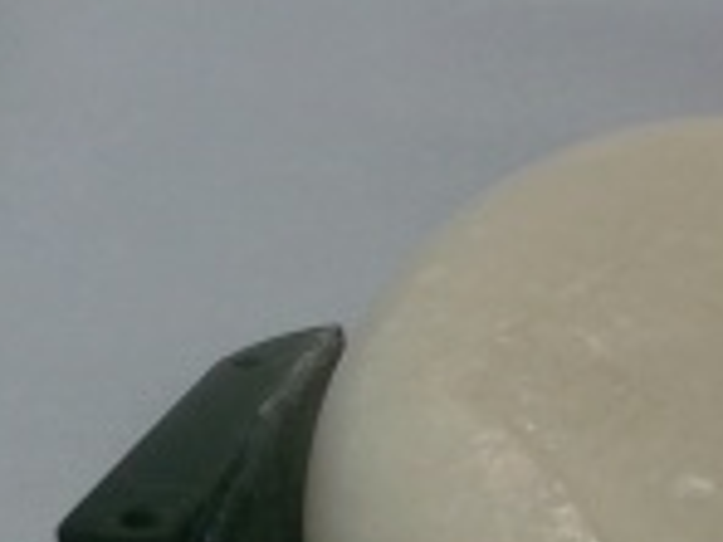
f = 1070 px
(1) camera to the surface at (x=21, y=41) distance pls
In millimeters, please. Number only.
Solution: 185
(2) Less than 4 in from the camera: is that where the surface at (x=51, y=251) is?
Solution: no
